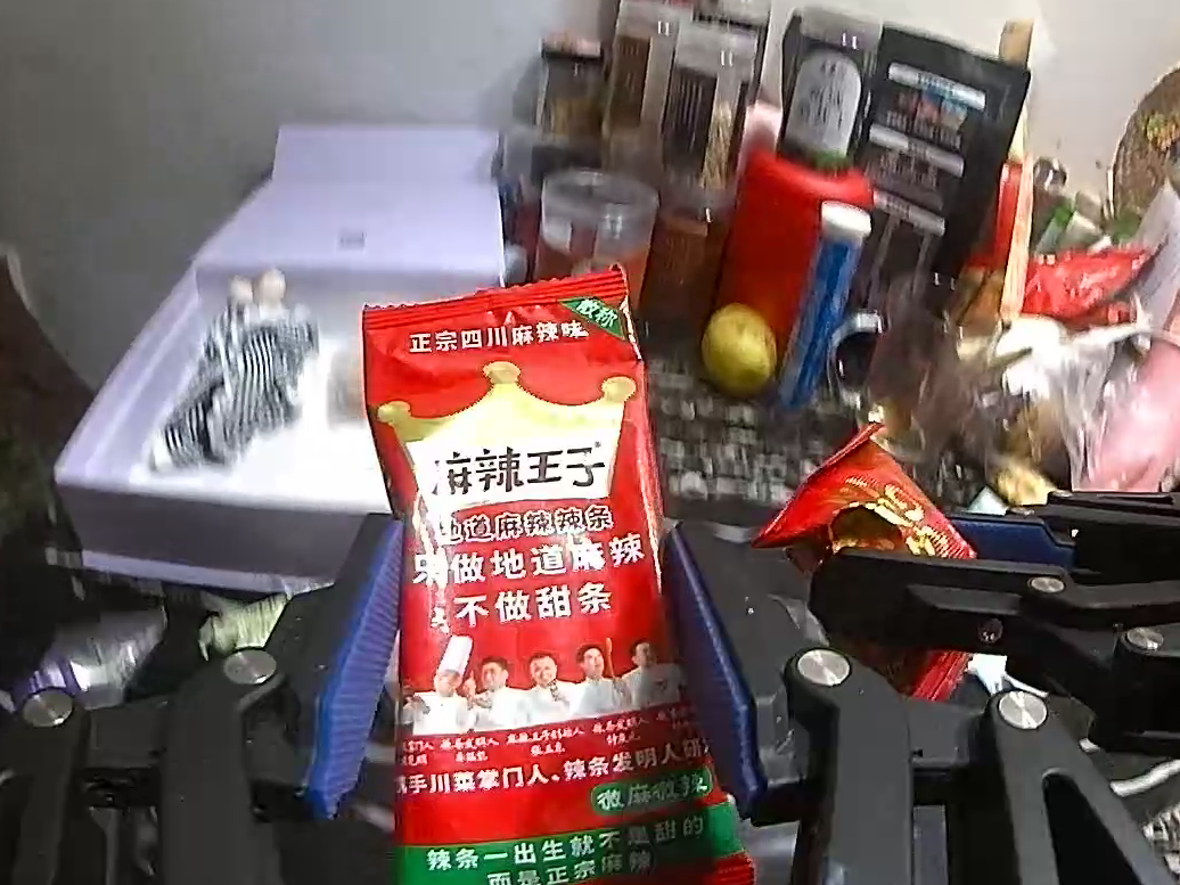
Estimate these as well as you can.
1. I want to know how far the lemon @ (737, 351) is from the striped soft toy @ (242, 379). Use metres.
0.314 metres.
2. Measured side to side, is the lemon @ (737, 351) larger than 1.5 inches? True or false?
True.
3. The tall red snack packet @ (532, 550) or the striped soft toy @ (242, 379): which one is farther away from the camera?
The striped soft toy.
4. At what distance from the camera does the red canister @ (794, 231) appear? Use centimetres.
45.5 centimetres.
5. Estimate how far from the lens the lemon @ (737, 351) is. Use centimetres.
45.9 centimetres.
